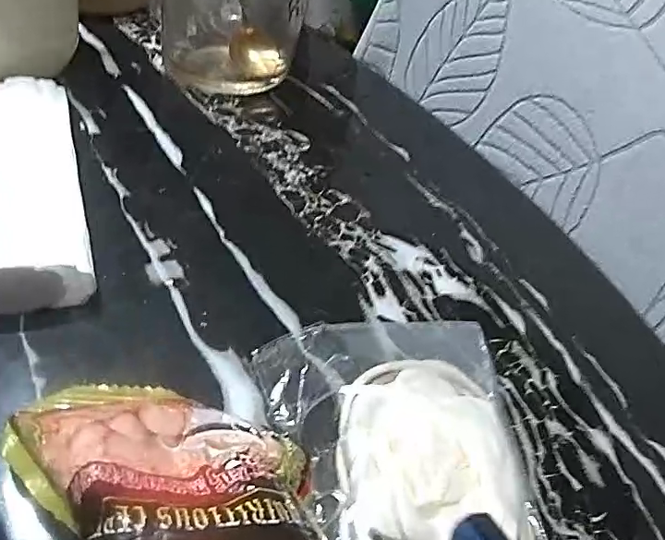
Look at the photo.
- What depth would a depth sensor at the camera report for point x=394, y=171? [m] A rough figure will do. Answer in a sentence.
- The distance from the camera to point x=394, y=171 comes out to 0.28 metres.
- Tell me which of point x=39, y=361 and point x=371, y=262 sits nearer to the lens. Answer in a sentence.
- In the depth comparison of point x=39, y=361 and point x=371, y=262, the closer one is point x=39, y=361.
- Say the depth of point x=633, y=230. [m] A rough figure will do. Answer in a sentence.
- Point x=633, y=230 has a depth from the camera of 0.31 metres.
